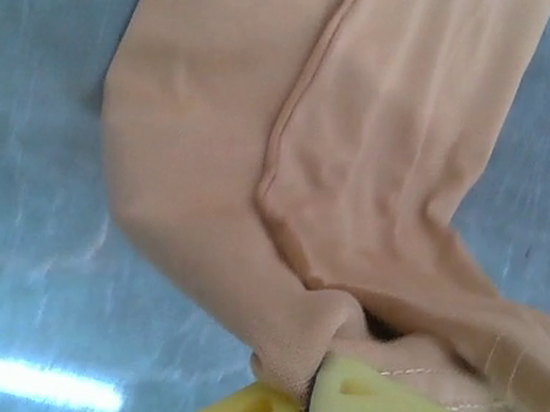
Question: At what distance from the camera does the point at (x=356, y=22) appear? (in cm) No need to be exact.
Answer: 24 cm

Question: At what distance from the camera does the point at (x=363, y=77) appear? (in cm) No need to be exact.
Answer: 25 cm

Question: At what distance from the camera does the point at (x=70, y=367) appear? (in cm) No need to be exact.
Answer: 21 cm

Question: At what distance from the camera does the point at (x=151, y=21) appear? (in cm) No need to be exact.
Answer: 19 cm

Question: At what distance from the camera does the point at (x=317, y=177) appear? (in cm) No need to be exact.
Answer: 25 cm

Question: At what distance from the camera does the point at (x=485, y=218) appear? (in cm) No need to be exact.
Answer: 32 cm

